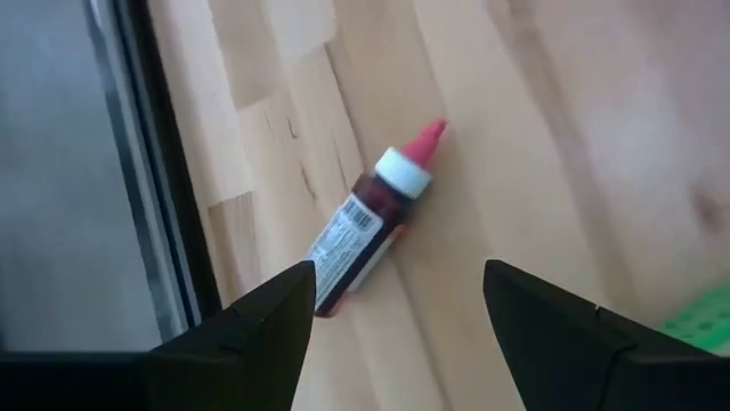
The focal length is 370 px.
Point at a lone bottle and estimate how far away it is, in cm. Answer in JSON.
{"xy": [367, 226], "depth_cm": 18.4}
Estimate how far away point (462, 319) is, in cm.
19.8
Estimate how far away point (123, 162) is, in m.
0.287
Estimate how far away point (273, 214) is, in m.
0.240
